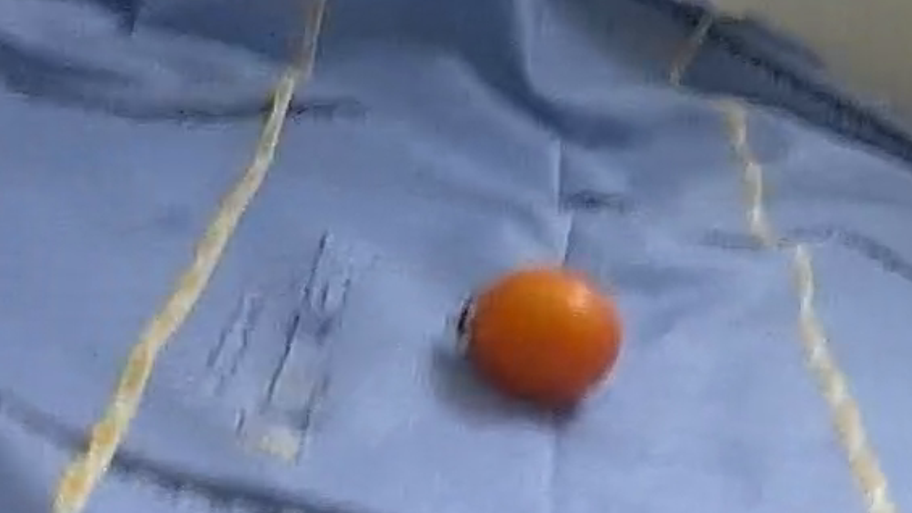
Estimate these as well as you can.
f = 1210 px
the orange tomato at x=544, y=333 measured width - 3.0 centimetres
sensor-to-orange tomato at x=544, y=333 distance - 24.5 centimetres
